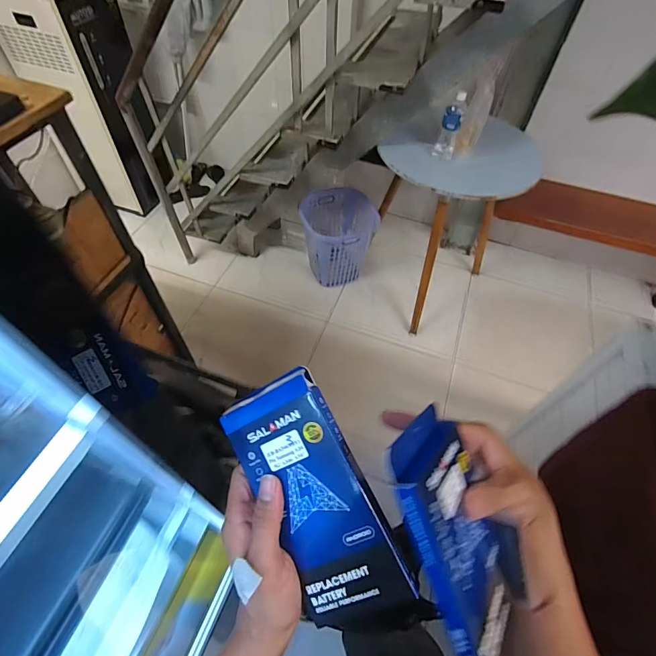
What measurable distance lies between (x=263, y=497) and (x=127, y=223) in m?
2.113

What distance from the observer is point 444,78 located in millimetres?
1044

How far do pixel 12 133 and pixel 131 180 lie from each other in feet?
4.567

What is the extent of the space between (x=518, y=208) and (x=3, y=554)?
1663 mm

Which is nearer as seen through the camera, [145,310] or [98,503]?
[98,503]

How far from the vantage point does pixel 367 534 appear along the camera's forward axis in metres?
0.273

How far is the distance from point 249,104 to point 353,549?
225.1 centimetres

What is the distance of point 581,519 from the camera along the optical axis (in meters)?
0.477

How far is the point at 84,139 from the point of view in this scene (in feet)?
5.246

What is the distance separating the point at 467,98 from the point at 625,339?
2.880 ft

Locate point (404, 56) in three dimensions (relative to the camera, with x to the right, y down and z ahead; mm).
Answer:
(215, -760, 1061)

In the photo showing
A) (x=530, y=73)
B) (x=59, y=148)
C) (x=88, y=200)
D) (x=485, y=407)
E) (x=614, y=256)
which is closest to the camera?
(x=59, y=148)

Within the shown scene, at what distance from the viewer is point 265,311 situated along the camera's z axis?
1.778 m

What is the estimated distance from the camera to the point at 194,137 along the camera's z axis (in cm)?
208.2

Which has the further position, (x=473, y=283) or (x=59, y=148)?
(x=473, y=283)

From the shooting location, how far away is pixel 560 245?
1.929 meters

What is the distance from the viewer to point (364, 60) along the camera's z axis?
106.9cm

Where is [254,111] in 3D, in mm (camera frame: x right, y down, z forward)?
(-398, -1175, 2055)

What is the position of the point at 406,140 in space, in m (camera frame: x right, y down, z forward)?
(0.265, -0.632, 1.278)

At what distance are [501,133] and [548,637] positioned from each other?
1.597 meters

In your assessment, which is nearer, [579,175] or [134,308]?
[134,308]

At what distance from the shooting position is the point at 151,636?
44.7cm

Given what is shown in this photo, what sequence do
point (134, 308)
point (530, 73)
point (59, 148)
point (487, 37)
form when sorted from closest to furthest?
point (59, 148) → point (487, 37) → point (134, 308) → point (530, 73)
